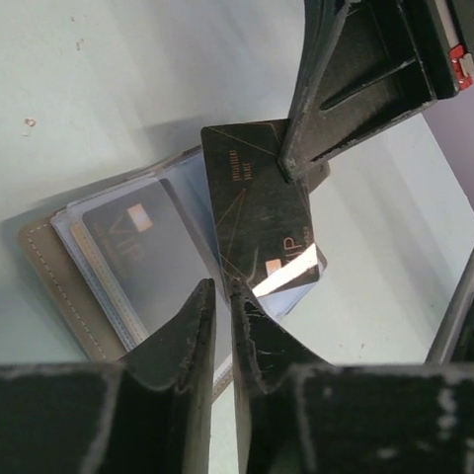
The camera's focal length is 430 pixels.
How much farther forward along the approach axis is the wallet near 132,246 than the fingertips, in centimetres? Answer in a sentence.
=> The wallet near 132,246 is 3 cm ahead.
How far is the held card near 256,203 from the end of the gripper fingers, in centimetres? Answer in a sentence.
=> I'd put it at 7 cm.
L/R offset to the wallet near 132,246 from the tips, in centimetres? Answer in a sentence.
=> That's 4 cm to the left.
